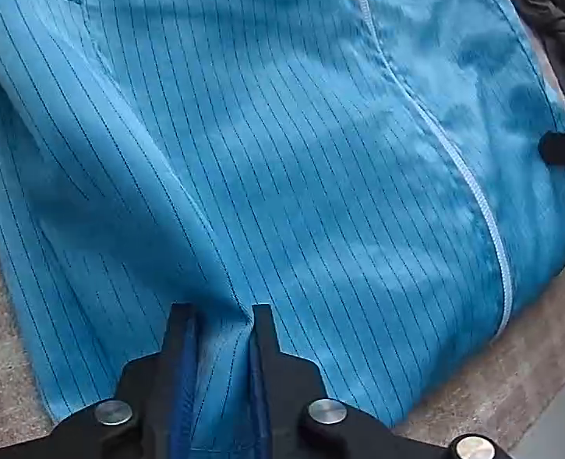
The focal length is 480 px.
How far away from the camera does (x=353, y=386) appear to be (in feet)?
0.51

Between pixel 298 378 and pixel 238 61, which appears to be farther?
pixel 238 61

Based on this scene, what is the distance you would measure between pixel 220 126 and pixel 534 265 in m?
0.18

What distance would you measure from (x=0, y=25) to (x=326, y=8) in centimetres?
13.4

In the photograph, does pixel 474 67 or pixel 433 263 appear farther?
pixel 474 67

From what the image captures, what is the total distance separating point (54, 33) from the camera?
0.365 feet

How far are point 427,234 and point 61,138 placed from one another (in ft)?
0.44

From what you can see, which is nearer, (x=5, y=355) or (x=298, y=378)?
(x=298, y=378)

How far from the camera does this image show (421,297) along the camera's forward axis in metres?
0.17

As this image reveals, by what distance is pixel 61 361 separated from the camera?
0.428 feet

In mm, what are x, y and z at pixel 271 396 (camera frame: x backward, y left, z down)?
(-88, 2, 32)

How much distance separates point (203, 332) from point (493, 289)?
139mm

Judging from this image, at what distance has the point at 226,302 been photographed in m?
0.12

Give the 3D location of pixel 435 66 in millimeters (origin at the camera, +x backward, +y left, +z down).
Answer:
(-232, -81, -83)

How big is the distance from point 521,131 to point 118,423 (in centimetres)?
26.1

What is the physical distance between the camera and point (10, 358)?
0.13m

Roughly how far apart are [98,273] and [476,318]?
156 mm

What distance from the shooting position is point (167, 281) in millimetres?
121

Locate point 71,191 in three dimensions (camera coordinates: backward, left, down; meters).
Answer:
(-0.116, 0.054, -0.009)

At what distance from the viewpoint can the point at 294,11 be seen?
0.18 metres

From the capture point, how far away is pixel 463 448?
0.233 ft

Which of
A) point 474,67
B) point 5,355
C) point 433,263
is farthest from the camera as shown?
point 474,67

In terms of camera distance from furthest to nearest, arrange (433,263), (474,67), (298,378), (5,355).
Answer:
(474,67), (433,263), (5,355), (298,378)
